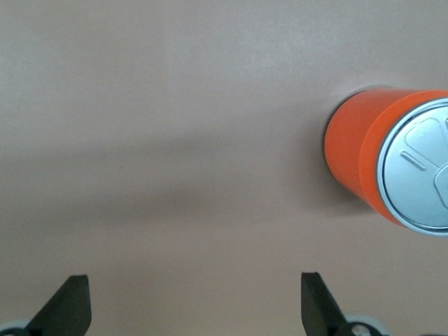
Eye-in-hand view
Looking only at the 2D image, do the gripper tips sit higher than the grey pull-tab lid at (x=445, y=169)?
No.
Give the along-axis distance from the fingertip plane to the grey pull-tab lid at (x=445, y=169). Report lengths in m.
About 0.248 m.
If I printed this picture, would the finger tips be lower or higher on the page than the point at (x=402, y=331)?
Higher.
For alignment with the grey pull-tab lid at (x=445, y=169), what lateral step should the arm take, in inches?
Right by 10.8 in.
